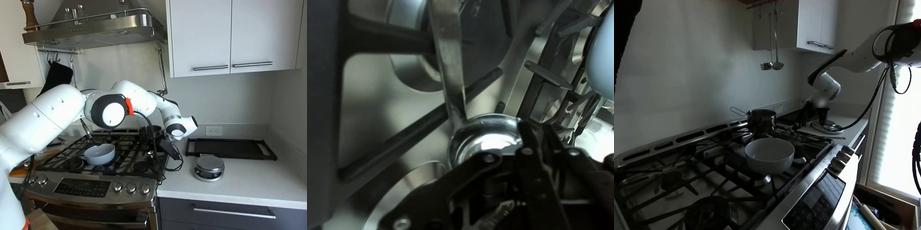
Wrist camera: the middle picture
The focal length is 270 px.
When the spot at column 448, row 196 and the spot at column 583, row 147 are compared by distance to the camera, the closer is the spot at column 448, row 196.
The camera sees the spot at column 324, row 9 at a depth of 0.08 metres.
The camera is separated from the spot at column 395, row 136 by 0.14 metres.
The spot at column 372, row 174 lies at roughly 0.13 metres from the camera.
